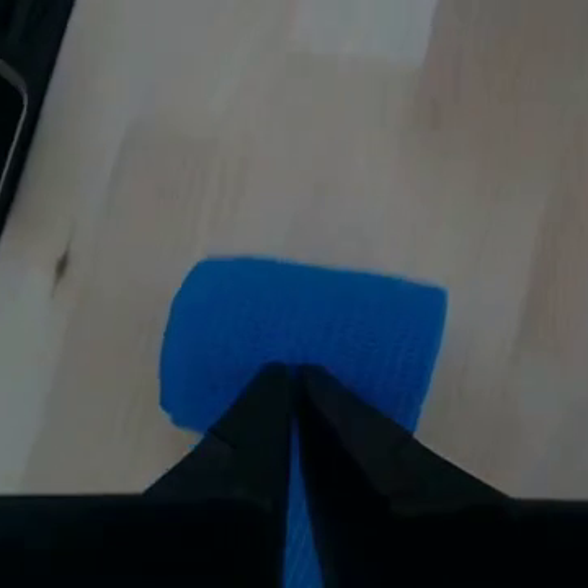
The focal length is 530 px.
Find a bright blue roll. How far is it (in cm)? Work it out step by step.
Position in the image: (263, 311)
Edge pixels: (164, 344), (438, 344)
Size in the image = 438 − 164 = 274 px
Actual size ≈ 6.4 cm
Depth = focal length × actual size / size in the image = 530 × 6.4 / 274 = 12.4 cm
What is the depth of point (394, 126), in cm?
15.5
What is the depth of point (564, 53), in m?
0.150
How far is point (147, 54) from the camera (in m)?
0.169
